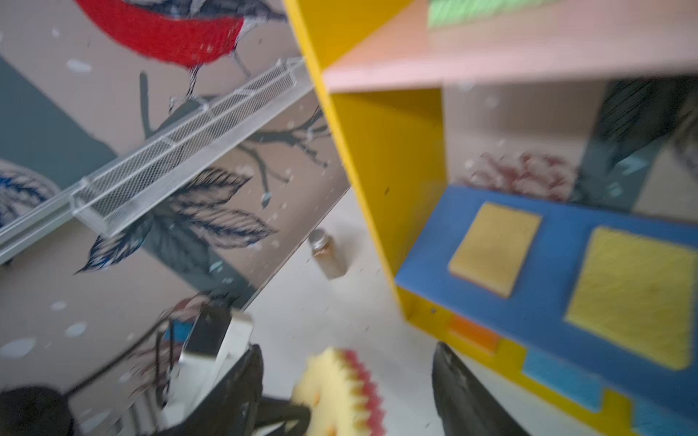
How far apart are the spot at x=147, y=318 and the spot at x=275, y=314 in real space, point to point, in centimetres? Roughly 25 cm.
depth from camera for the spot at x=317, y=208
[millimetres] Somewhere near 780 mm.
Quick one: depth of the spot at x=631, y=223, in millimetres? It's 293 mm away.
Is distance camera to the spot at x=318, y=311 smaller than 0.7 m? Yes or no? yes
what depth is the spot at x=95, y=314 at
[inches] 17 in.
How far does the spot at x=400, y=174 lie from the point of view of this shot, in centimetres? Close to 30 cm.
